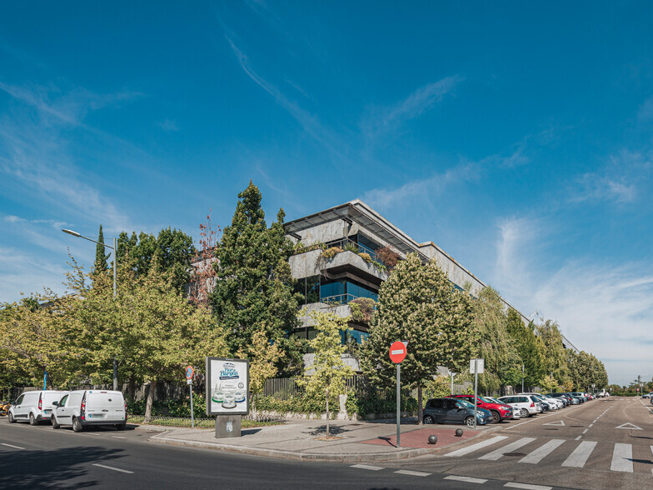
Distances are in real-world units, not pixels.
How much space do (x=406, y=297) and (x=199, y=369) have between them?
12.0 m

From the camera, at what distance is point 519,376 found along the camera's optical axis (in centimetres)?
4720

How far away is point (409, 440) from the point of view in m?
16.6

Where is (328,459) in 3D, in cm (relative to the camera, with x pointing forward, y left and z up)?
(1296, -6, -609)

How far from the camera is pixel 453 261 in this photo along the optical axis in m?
48.6

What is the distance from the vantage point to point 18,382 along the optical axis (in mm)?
44040

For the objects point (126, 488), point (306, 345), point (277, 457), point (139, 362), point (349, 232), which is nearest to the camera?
point (126, 488)

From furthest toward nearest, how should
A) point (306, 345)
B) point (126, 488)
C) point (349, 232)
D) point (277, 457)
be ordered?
1. point (349, 232)
2. point (306, 345)
3. point (277, 457)
4. point (126, 488)

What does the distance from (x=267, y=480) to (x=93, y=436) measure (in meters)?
13.1

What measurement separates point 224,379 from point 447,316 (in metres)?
12.2

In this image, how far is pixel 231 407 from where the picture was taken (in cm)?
1730

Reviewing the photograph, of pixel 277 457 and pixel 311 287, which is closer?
pixel 277 457

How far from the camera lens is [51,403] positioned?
84.2 ft

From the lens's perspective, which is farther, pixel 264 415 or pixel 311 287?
pixel 311 287

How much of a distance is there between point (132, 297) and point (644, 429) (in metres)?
27.5

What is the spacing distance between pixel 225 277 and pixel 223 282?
2.90ft

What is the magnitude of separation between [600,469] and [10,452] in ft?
53.4

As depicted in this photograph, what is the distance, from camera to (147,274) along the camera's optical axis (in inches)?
1484

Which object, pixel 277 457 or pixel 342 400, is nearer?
pixel 277 457

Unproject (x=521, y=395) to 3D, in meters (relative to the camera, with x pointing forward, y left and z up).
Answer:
(35.42, -14.96, -11.55)

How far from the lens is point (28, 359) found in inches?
1281

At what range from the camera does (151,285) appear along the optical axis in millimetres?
30593

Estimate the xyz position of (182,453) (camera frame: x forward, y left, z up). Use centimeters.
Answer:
(1376, 436, -634)
